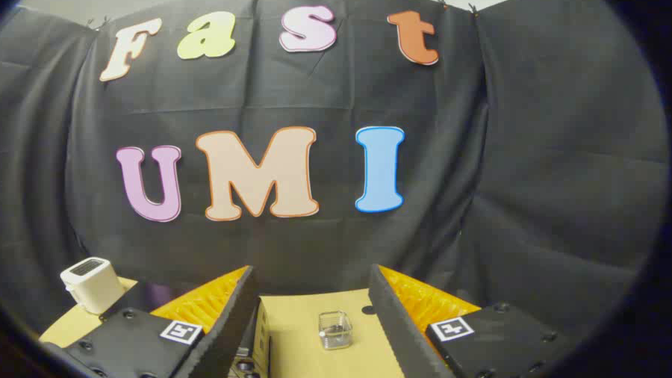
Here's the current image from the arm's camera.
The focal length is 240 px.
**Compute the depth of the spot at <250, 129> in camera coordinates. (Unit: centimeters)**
68.1 cm

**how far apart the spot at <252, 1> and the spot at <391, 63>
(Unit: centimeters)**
58.1 cm

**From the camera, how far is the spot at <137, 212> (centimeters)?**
66.9 cm

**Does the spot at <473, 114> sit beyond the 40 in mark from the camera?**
nope

